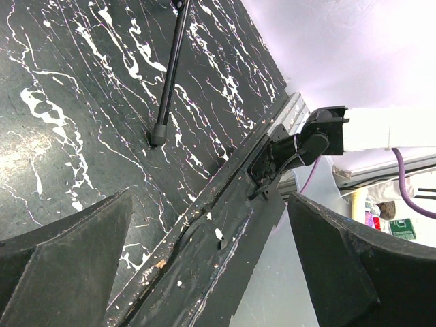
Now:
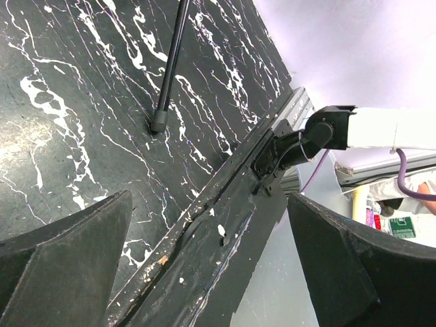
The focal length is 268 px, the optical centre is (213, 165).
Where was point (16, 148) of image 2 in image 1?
[17, 157]
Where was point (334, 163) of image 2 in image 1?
[332, 166]
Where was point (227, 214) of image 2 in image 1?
[224, 218]
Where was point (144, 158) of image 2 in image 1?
[141, 164]
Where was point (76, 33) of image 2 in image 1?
[74, 45]
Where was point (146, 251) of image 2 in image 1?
[144, 254]
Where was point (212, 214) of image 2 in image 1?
[209, 218]
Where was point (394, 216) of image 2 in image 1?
[393, 219]
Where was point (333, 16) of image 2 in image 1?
[325, 23]
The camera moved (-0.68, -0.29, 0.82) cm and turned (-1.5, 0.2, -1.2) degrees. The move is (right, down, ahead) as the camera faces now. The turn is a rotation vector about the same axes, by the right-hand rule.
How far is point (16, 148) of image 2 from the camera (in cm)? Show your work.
Match in image 1: (17, 157)
Lens distortion: small
Corrected for the turn = (17, 157) rotated by (1.5, -0.2, 1.2) degrees = (16, 146)
Disparity in y = 146 - 148 = -2 px, too small to triangulate
Depth by eye ≈ 21.5 cm
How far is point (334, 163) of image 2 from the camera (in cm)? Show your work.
Match in image 1: (332, 166)
Lens distortion: small
Corrected for the turn = (332, 166) rotated by (1.5, -0.2, 1.2) degrees = (331, 161)
Disparity in x = 331 - 334 = -3 px, too small to triangulate
Depth by eye ≈ 77.5 cm
